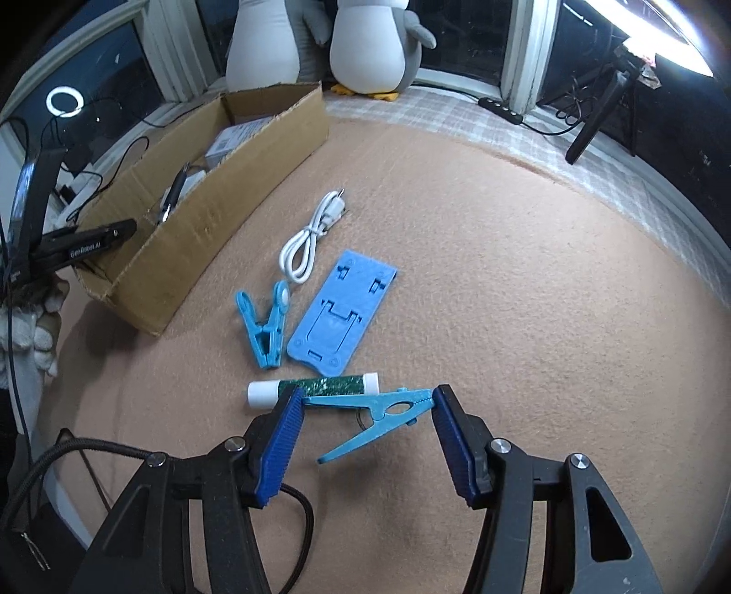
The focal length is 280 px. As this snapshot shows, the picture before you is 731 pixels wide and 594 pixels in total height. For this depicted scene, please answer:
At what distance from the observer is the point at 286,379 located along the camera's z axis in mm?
157

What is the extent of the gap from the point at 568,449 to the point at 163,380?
27.1 cm

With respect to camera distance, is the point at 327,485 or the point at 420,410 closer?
the point at 420,410

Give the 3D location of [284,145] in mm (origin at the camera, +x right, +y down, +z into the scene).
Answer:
(-69, -145, 198)

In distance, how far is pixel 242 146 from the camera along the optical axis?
156 mm

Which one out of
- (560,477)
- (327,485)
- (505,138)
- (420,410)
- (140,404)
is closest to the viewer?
(560,477)

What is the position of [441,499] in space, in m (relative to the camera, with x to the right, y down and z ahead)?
(0.040, 0.096, 0.124)

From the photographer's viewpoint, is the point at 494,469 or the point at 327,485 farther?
the point at 327,485

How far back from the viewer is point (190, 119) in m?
0.226

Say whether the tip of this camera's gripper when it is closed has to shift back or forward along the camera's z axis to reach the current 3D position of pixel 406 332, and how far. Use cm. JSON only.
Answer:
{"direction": "forward", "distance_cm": 3.6}

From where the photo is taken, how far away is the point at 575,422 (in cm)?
13.3

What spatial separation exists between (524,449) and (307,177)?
0.267 meters

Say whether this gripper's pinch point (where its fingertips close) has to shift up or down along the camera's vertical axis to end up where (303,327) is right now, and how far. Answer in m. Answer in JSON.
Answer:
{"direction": "up", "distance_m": 0.031}

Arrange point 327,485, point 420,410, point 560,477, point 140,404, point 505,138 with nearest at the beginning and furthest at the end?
point 560,477 < point 420,410 < point 327,485 < point 140,404 < point 505,138

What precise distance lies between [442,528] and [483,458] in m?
0.085

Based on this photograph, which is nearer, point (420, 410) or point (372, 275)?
point (420, 410)

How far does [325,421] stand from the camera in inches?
5.76

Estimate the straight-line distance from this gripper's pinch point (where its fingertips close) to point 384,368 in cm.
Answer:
3.0

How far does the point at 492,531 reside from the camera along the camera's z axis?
0.147ft

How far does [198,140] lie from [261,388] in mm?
318

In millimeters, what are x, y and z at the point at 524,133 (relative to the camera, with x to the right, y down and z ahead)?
(204, -239, 266)

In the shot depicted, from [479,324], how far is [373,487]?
4.44 inches

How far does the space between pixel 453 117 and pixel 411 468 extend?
1.223 feet

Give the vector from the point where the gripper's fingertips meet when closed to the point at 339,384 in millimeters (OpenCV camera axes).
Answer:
(-15, -3, 11)

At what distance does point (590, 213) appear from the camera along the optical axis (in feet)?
0.664

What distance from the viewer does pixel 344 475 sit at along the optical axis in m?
0.133

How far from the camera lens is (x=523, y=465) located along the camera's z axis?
0.063m
